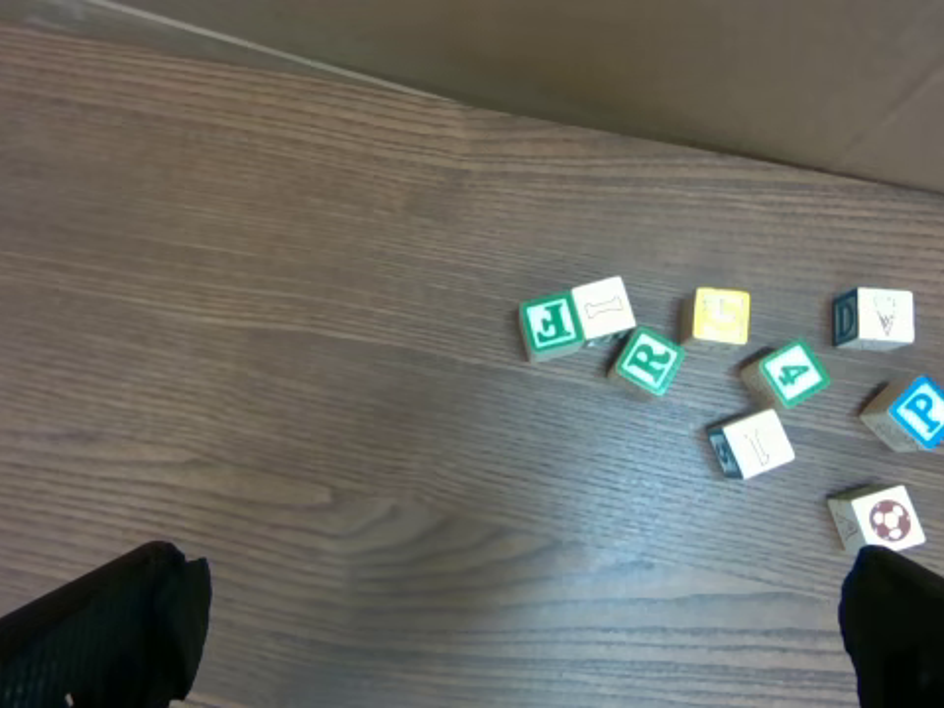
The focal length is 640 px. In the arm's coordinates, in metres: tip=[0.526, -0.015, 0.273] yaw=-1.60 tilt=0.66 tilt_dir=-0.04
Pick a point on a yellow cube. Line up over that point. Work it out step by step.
Yellow cube: pixel (716, 311)
Where the gripper would land: (494, 514)
Gap right in the picture: about 0.123 m
Gap up in the picture: about 0.113 m
Picture right, in the arm's axes = (cos(yaw), sin(yaw)) = (cos(-1.60), sin(-1.60)) = (-0.029, -1.000)
Picture up, in the arm's axes = (-sin(yaw), cos(yaw)) = (1.000, -0.029)
Move = gap right * picture right + gap up * picture up = 0.123 * (-0.029, -1.000) + 0.113 * (1.000, -0.029) = (0.109, -0.126) m
New position = tip + move = (0.526, -0.015) + (0.109, -0.126) = (0.635, -0.141) m
Length of the move = sqrt(0.109^2 + (-0.126)^2) = 0.167 m
Lined up already (within 0.02 m)? 0.167 >= 0.02, so no
